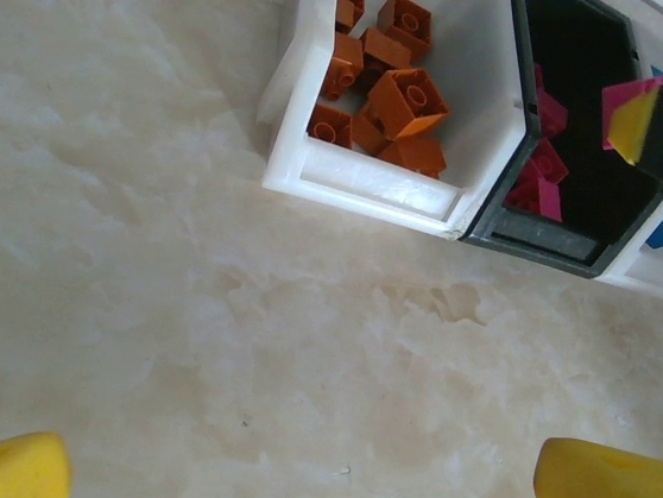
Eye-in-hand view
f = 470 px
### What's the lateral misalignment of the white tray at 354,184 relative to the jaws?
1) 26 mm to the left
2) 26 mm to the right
2)

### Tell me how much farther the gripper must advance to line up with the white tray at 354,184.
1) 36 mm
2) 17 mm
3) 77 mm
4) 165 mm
4)

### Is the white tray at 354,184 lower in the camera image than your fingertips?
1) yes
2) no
2)

